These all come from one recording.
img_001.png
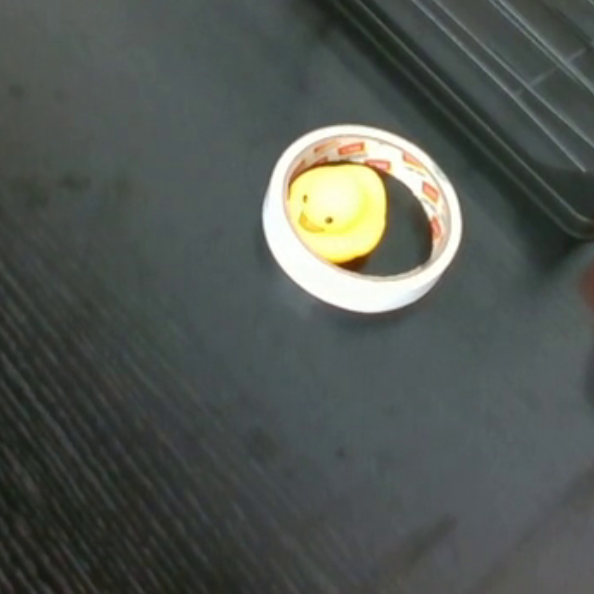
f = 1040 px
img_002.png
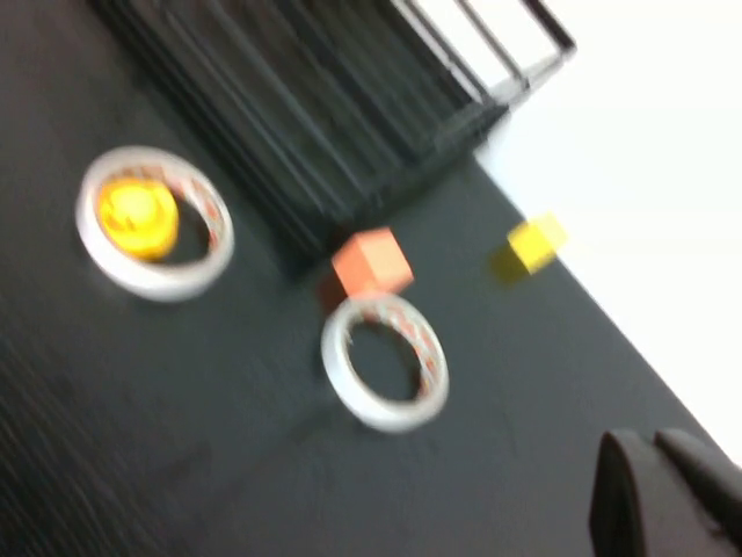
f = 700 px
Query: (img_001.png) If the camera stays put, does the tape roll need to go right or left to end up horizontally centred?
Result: Left.
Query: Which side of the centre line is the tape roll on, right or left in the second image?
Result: Left.
